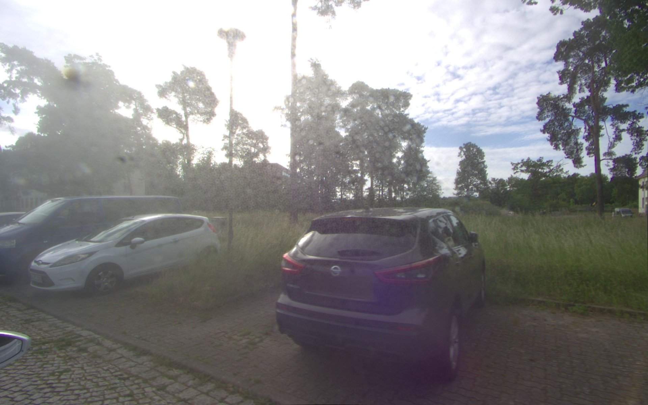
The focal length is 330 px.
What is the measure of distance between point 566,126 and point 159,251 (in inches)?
1828

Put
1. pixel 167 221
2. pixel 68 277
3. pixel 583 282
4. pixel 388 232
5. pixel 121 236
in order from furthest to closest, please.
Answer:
pixel 167 221, pixel 121 236, pixel 68 277, pixel 583 282, pixel 388 232

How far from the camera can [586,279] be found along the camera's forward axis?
5601mm

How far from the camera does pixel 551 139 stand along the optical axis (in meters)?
39.2

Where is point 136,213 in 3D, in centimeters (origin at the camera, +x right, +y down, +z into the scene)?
(-442, 12, 780)

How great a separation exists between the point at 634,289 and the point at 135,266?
9.24 metres

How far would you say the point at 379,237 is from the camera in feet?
11.9

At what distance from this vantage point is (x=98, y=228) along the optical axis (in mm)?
7541

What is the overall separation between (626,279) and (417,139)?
4202cm

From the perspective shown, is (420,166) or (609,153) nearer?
(609,153)

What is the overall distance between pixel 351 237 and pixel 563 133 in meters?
46.3

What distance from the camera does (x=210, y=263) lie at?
6.21m

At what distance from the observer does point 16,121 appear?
37.4m

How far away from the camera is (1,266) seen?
701 cm

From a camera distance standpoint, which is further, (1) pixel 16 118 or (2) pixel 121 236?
(1) pixel 16 118

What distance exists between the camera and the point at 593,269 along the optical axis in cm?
588

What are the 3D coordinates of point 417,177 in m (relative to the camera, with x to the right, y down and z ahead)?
(13.48, -4.34, 47.72)

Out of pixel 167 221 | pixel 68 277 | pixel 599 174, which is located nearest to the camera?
pixel 68 277

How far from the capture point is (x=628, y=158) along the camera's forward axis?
3252 cm

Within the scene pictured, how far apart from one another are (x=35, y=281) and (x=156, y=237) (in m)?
2.16

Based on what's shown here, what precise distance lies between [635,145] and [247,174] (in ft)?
195

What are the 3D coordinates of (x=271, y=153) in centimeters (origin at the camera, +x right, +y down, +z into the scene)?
(-1043, -1050, 6502)

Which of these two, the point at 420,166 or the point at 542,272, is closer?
the point at 542,272
